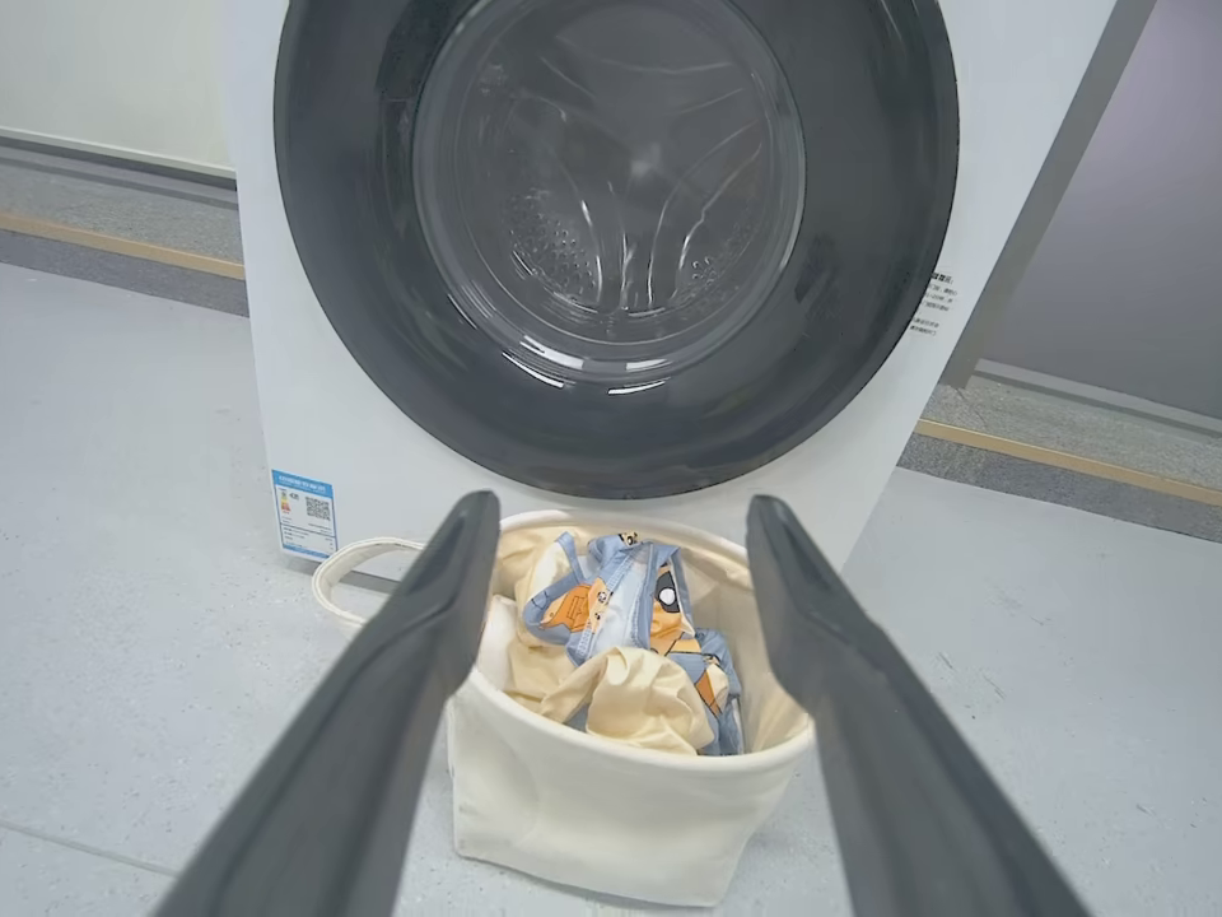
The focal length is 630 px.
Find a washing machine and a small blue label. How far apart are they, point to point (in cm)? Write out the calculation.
Washing machine: at (630, 218), depth ~ 51.2 cm
Small blue label: at (308, 526), depth ~ 69.0 cm
Offset in the image plane ~ 45.6 cm
Depth offset = 69.0 - 51.2 = 17.8 cm
Straight-line distance = sqrt(offset in the image plane**2 + depth offset**2) = sqrt(45.6**2 + 17.8**2) = 49.0 cm
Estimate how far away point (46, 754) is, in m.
0.502
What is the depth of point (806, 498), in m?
0.592
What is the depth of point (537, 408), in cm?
54.4
